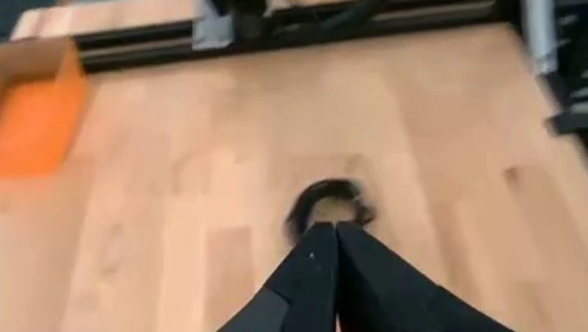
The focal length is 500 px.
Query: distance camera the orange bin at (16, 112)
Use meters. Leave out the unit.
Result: 0.661
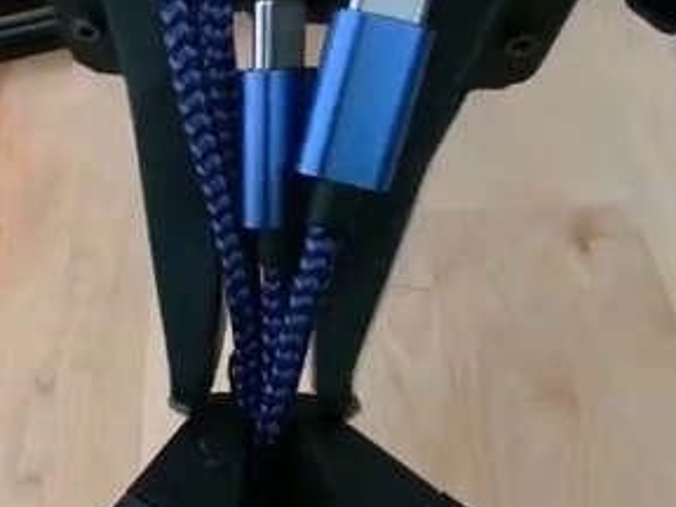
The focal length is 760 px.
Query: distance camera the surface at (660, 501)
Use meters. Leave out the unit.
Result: 0.304
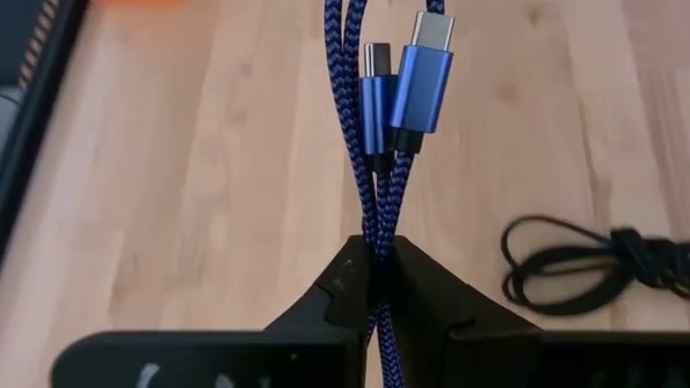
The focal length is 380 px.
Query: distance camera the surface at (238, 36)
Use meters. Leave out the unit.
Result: 0.367
